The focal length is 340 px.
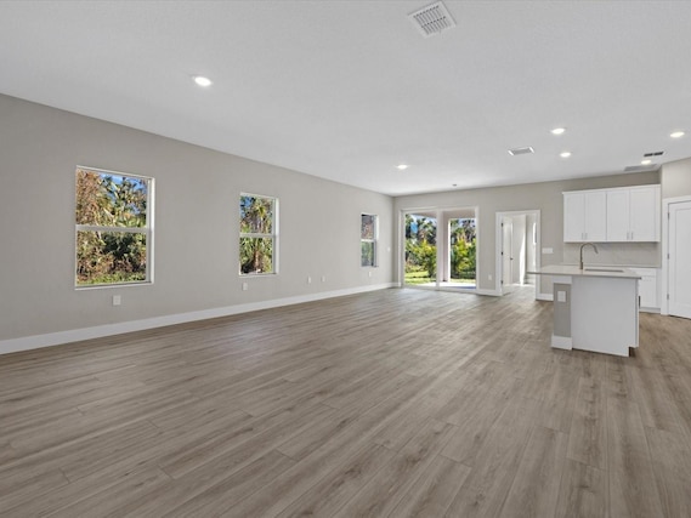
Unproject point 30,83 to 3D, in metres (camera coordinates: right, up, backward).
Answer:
(-3.15, 1.77, -3.58)

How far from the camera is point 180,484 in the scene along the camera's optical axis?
5.56 ft

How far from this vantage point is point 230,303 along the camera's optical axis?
6.09 metres

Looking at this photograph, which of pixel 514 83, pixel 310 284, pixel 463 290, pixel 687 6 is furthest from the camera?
pixel 463 290

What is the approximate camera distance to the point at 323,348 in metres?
3.98

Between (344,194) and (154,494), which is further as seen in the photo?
(344,194)

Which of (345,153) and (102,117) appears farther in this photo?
(345,153)

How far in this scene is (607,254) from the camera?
6957mm

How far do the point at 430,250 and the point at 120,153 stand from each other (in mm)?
7857

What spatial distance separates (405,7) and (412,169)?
15.2 ft

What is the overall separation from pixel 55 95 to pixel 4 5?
1652 mm

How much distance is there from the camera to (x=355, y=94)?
3.60 metres

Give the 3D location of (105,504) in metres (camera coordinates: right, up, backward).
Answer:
(-1.07, -1.10, -1.58)

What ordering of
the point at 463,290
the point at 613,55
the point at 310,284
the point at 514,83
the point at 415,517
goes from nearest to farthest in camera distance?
1. the point at 415,517
2. the point at 613,55
3. the point at 514,83
4. the point at 310,284
5. the point at 463,290

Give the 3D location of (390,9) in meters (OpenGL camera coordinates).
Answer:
(0.31, 1.69, -2.31)

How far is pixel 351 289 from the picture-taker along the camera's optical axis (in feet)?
28.8

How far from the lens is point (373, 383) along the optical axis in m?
2.92

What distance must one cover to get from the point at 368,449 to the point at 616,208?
24.0 feet

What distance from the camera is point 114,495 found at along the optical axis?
163 cm

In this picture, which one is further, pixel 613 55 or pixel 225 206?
pixel 225 206

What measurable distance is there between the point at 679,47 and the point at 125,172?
6075 mm

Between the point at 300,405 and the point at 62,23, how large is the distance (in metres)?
3.32

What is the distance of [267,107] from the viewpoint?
4017mm
